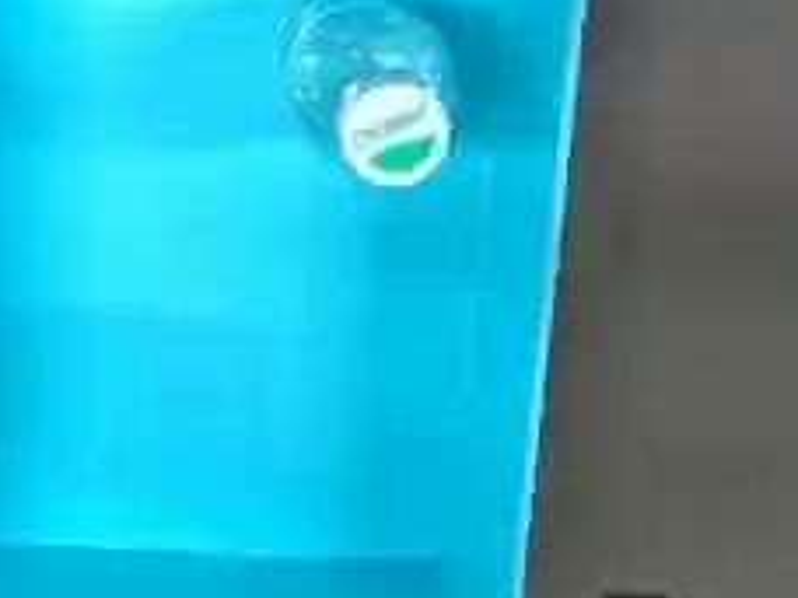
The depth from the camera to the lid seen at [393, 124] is 0.403 metres.
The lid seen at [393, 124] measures 0.032 metres across.
